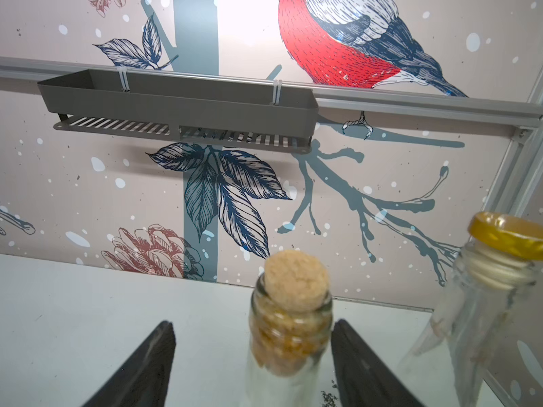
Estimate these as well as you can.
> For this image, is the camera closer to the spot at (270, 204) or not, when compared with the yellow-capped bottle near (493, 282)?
no
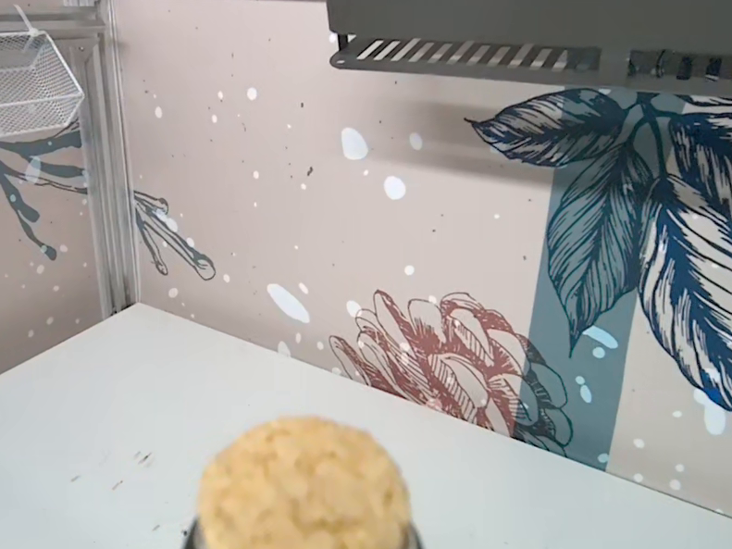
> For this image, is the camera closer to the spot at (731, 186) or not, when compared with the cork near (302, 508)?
no
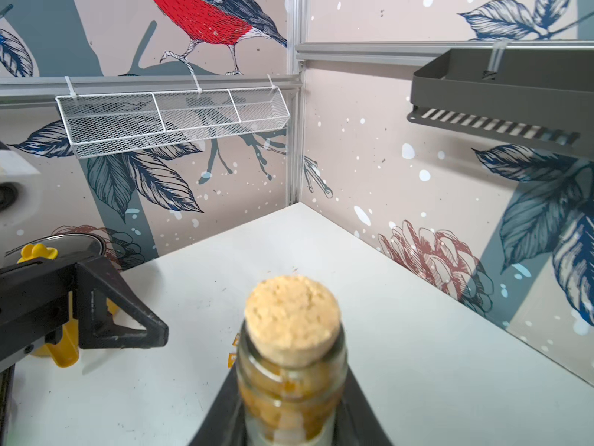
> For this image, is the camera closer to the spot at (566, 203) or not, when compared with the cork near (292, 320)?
no
